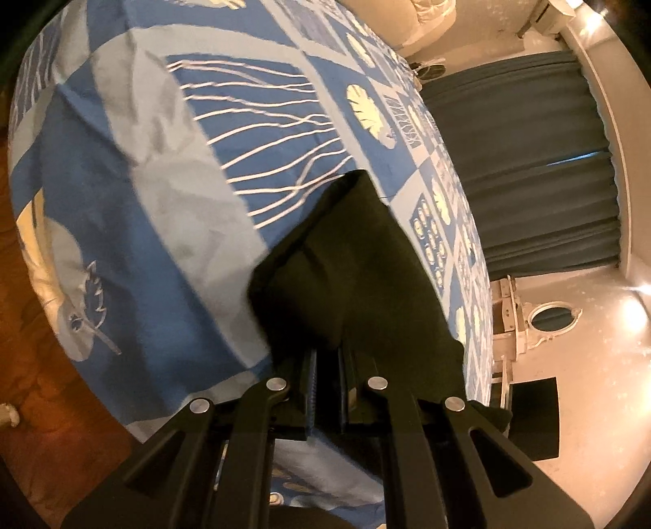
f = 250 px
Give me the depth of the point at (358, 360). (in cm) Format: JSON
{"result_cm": 9.3}

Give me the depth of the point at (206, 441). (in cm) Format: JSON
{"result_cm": 5.1}

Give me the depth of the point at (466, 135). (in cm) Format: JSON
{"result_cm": 215.7}

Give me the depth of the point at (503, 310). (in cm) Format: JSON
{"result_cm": 223.5}

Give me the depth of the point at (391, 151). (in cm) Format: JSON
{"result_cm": 33.8}

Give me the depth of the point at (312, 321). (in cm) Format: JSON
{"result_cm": 11.9}

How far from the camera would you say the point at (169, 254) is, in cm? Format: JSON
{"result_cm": 8.9}

